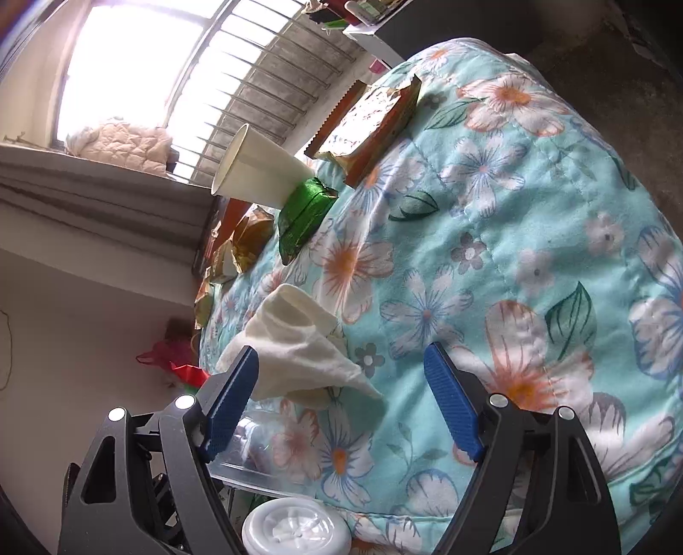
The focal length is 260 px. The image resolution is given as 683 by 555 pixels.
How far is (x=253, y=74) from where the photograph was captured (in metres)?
1.441

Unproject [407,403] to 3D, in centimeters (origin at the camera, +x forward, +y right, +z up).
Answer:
(10.7, 3.1, -5.5)

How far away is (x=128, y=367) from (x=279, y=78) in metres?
2.255

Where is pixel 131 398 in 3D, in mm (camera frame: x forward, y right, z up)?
(1164, -1319, -739)

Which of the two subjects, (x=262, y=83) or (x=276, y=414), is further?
(x=262, y=83)

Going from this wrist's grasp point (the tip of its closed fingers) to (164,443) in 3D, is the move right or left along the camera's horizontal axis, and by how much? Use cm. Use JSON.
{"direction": "left", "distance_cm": 4.9}

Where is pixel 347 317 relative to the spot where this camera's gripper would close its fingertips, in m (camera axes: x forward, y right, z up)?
(0.020, 0.004, 0.016)

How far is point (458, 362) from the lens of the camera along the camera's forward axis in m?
0.097

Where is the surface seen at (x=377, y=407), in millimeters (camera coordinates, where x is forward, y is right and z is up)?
(119, 20, -62)

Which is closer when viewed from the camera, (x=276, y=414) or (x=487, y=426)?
(x=487, y=426)

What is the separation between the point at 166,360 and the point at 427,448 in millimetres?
1594

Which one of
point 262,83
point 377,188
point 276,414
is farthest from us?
point 262,83

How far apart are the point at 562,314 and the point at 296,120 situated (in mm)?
2298

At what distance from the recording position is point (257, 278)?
0.276 meters

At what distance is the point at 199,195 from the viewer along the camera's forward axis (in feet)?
3.850

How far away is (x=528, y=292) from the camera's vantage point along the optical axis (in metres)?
0.082

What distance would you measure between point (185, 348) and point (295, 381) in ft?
4.679

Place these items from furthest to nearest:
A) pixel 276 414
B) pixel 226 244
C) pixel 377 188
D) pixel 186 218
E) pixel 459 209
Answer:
pixel 186 218 → pixel 226 244 → pixel 276 414 → pixel 377 188 → pixel 459 209

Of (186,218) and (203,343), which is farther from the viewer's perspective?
(186,218)

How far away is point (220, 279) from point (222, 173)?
0.605ft

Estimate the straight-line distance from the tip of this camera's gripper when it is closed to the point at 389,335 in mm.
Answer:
26

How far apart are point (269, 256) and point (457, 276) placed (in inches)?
8.22

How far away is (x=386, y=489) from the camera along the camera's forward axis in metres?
0.095

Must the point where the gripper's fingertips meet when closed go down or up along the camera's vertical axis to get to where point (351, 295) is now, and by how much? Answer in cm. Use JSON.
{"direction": "up", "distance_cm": 2.9}

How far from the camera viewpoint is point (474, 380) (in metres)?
0.080

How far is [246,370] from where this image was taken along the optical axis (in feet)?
0.323

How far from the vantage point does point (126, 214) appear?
1019 millimetres
